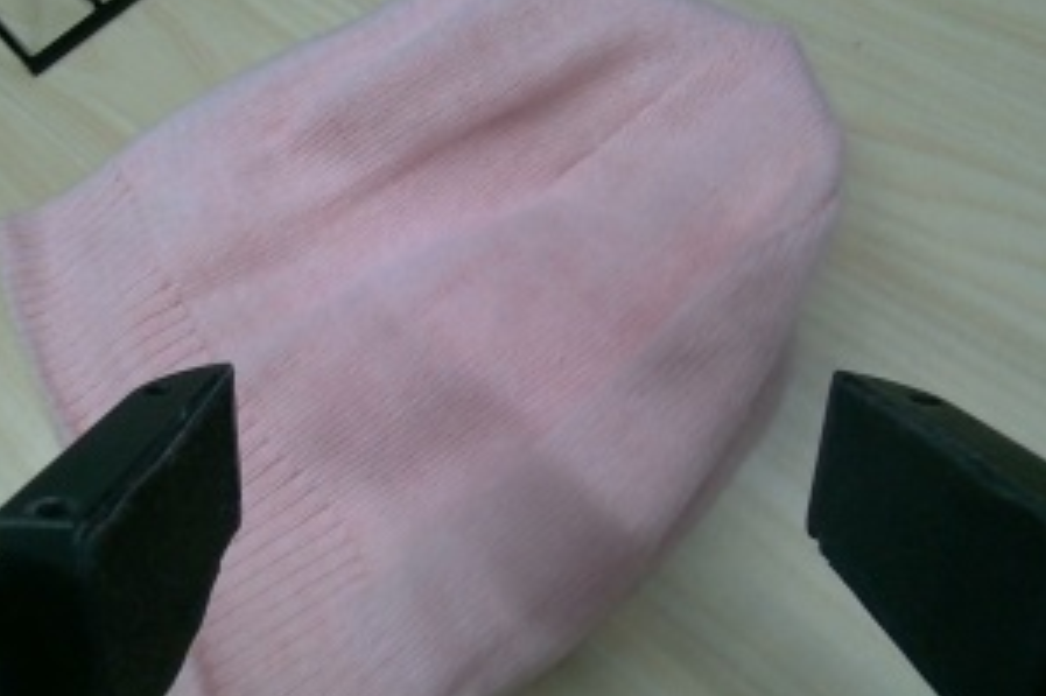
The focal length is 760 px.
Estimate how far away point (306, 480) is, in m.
0.179
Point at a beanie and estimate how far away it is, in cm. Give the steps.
Position in the image: (463, 320)
Edge pixels: (319, 42), (604, 611)
Size in pixels = sqrt((604 - 319)^2 + (611 - 42)^2) = 636 px
Physical size: about 15.7 cm
Depth = focal length * physical size / size in pixels = 760 * 15.7 / 636 = 18.8 cm
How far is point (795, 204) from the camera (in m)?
0.165
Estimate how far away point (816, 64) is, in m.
0.224
